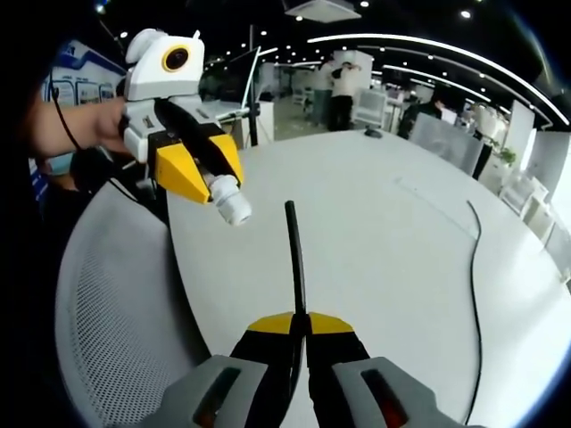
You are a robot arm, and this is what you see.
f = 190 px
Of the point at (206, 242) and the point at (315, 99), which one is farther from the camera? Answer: point at (315, 99)
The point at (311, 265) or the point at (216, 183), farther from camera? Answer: point at (311, 265)
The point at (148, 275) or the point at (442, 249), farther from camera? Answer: point at (442, 249)
